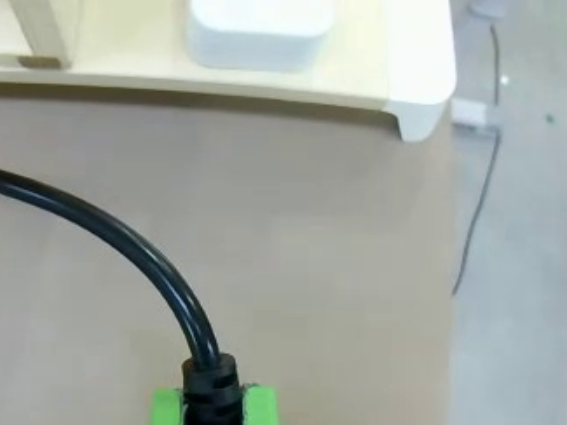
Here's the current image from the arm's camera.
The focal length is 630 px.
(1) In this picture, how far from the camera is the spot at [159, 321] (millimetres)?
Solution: about 341 mm
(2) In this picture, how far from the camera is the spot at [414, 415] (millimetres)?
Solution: about 356 mm
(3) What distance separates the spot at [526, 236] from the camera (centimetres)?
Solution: about 137 cm
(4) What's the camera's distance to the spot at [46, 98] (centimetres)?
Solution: about 35 cm
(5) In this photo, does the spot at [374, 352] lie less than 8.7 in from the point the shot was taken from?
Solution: no
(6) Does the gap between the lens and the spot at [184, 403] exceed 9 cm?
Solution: yes
